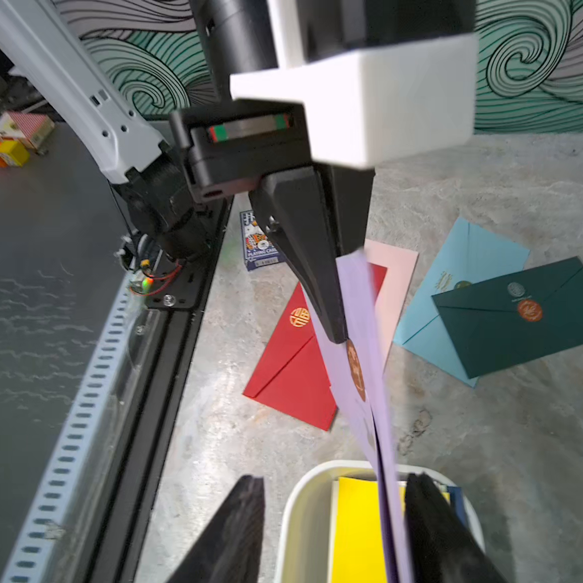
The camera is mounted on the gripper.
Measured against the claw, the dark green envelope at 555,294 lies right.
Between the red envelope at 289,378 and the light blue envelope at 477,257, my fingertips are closest to the red envelope.
Along the tool axis, the dark green envelope at 555,294 sits beyond the tool tip by 33.0 cm.
